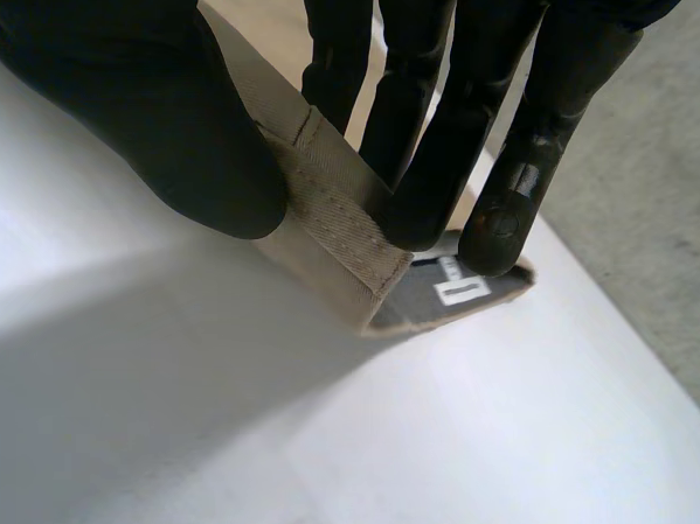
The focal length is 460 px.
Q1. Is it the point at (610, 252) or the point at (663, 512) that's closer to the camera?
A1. The point at (663, 512)

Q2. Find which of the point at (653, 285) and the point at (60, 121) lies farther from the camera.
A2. The point at (653, 285)

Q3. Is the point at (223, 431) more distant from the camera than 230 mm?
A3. No

